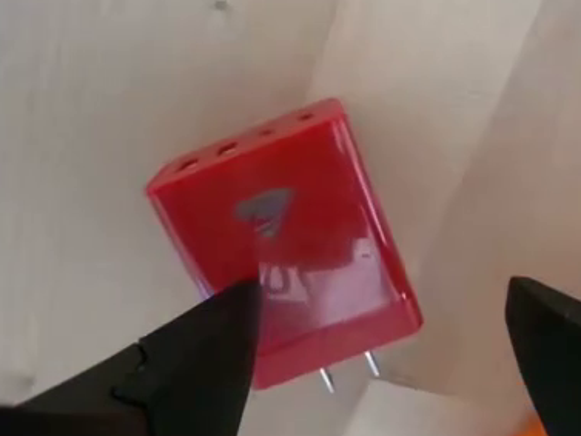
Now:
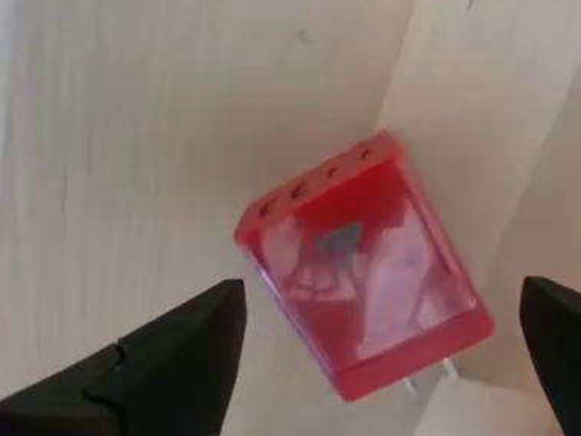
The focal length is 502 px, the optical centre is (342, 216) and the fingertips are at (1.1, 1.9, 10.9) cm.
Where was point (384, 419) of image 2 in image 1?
[307, 419]
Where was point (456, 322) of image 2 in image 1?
[383, 314]
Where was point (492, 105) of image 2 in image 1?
[429, 89]
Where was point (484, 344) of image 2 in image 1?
[413, 344]
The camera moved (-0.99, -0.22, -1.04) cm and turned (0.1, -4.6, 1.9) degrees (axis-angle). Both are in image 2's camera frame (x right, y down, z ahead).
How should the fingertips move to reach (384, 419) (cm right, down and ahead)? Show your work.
Match in image 1: (307, 419)
Lens distortion: small
With the camera's turn undone = (307, 419) rotated by (-0.1, 4.6, -1.9) degrees = (354, 420)
Disparity in x = 354 - 384 = -30 px
Pixels from centre = 354 - 342 = 12 px
Depth = (focal length × move right - pixels from centre × move ahead) / disparity = (502 × (-0.99) - 12 × (-1.04)) / (-30) = (-496.98 - (-12.48)) / (-30) = -484.5 / (-30) = 16.1 cm
Right of the camera = (x - centre x) × depth / focal length = (384 - 342) × 16.1 / 502 = 1.3 cm
Down from the camera = (y - centre y) × depth / focal length = (419 - 216) × 16.1 / 502 = 6.5 cm
Offset = (right, down, depth) - fingertips = (1.3, 6.5, 16.1) - (1.1, 1.9, 10.9) = (0.2, 4.6, 5.2) cm
Would the fingertips close on that exact spot? no
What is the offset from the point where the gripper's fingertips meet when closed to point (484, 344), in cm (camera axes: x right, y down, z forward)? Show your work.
Match in image 1: (413, 344)
Lens distortion: small
With the camera's turn undone = (413, 344) rotated by (-0.1, 4.6, -1.9) degrees = (459, 344)
Disparity in x = 459 - 484 = -25 px
Pixels from centre = 459 - 342 = 117 px
Depth = (focal length × move right - pixels from centre × move ahead) / disparity = (502 × (-0.99) - 117 × (-1.04)) / (-25) = (-496.98 - (-121.68)) / (-25) = -375.3 / (-25) = 15.0 cm
Right of the camera = (x - centre x) × depth / focal length = (484 - 342) × 15.0 / 502 = 4.2 cm
Down from the camera = (y - centre y) × depth / focal length = (344 - 216) × 15.0 / 502 = 3.8 cm
Offset = (right, down, depth) - fingertips = (4.2, 3.8, 15.0) - (1.1, 1.9, 10.9) = (3.1, 1.9, 4.1) cm
Would the fingertips close on that exact spot? no
